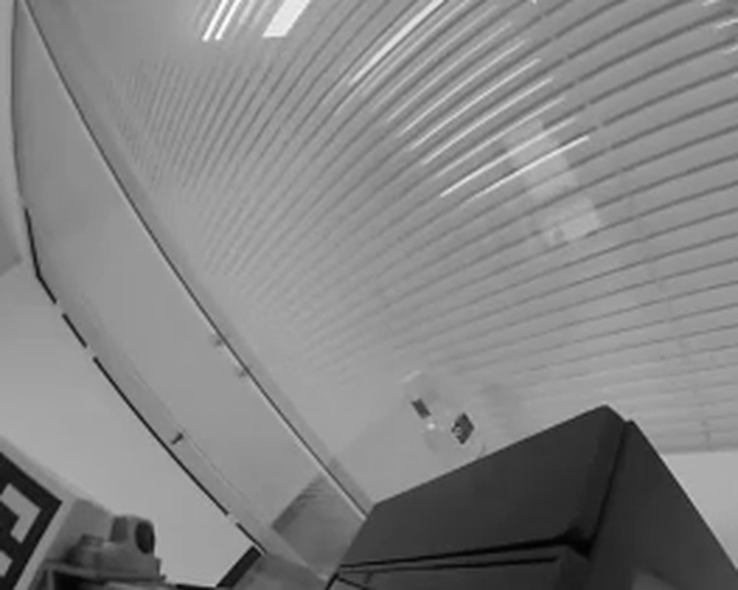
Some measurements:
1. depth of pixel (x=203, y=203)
Approx. 88.4 centimeters
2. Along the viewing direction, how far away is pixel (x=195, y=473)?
Approx. 261.9 centimeters
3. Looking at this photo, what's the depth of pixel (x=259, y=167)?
Approx. 72.7 centimeters
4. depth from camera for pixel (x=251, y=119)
Approx. 69.0 centimeters
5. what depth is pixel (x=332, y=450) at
Approx. 103.8 centimeters
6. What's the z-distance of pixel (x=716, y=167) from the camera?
Approx. 30.6 centimeters
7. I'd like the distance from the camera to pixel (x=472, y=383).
Approx. 61.7 centimeters
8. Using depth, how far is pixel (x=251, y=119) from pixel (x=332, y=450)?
Approx. 73.6 centimeters
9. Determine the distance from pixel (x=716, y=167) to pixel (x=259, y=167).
Approx. 62.7 centimeters
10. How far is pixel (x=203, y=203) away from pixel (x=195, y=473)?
Approx. 229.0 centimeters
